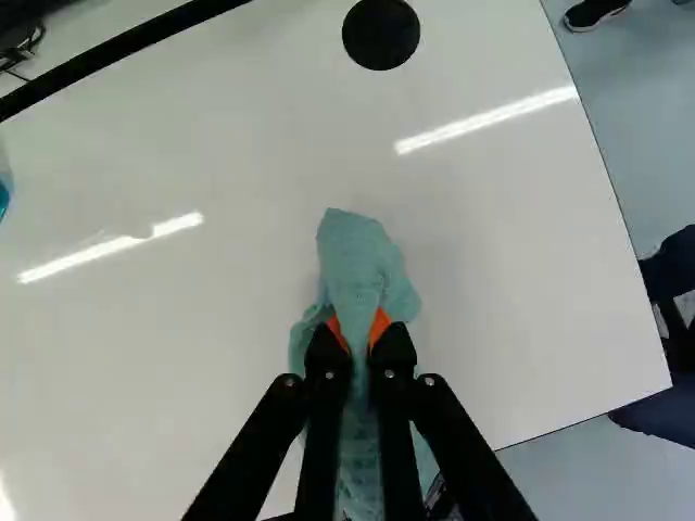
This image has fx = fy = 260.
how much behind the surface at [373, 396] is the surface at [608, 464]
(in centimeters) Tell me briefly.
Depth difference is 92.3cm.
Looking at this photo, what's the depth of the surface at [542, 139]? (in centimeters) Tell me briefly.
The camera is 29.5cm from the surface at [542, 139].
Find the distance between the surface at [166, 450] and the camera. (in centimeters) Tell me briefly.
Roughly 31.2cm.
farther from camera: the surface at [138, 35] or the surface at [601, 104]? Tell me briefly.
The surface at [601, 104] lies farther out.
